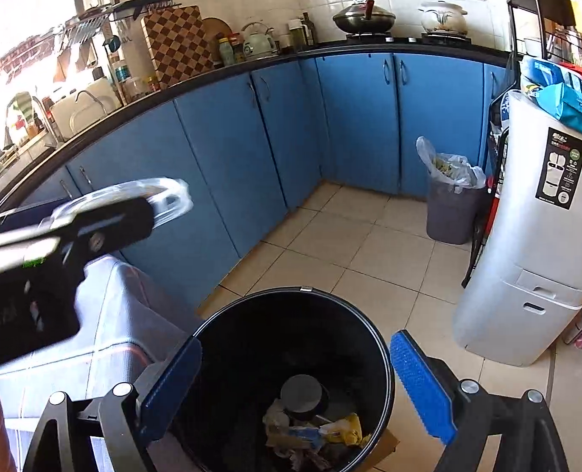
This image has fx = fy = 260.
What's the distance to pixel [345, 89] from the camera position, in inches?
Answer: approximately 41.0 inches
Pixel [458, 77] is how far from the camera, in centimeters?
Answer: approximately 72.0 centimeters
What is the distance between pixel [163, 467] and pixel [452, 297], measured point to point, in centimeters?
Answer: approximately 94.2 centimeters
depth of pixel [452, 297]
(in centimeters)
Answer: approximately 77.7 centimeters
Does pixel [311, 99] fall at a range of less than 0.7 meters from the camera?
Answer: nope
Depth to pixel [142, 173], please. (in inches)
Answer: approximately 25.8 inches
